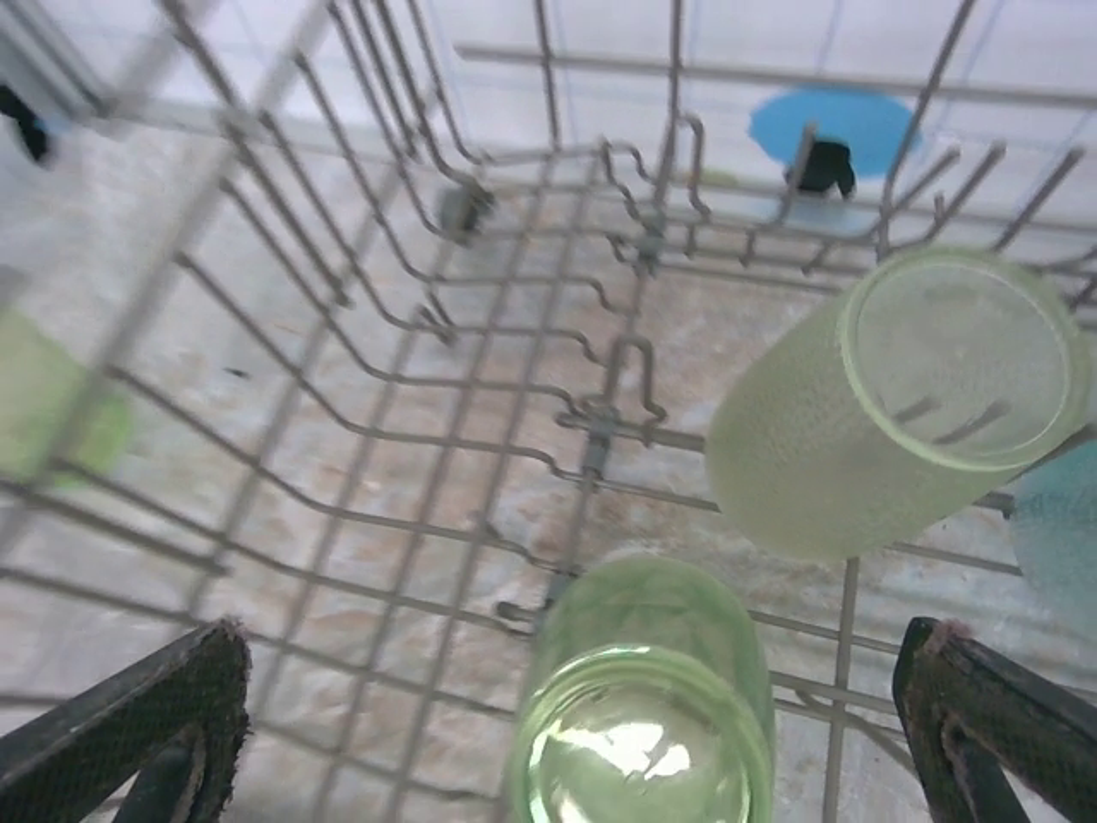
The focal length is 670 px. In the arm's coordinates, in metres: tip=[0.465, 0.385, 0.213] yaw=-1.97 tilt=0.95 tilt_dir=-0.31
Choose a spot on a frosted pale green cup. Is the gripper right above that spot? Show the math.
Frosted pale green cup: pixel (645, 720)
Spot straight below the gripper: (605, 703)
Gap right in the picture ≈ 0.010 m
Gap up in the picture ≈ -0.003 m
Picture right, in the arm's axes = (cos(yaw), sin(yaw)) = (cos(-1.97), sin(-1.97)) = (-0.389, -0.921)
Picture up, in the arm's axes = (-sin(yaw), cos(yaw)) = (0.921, -0.389)
Move = gap right × picture right + gap up × picture up = 0.010 × (-0.389, -0.921) + (-0.003) × (0.921, -0.389) = (-0.007, -0.008) m
Goal = tip + move = (0.465, 0.385) + (-0.007, -0.008) = (0.458, 0.377) m
Distance to move = √((-0.007)² + (-0.008)²) = 0.011 m
Lined up (within 0.02 m)? 0.011 < 0.02, so yes
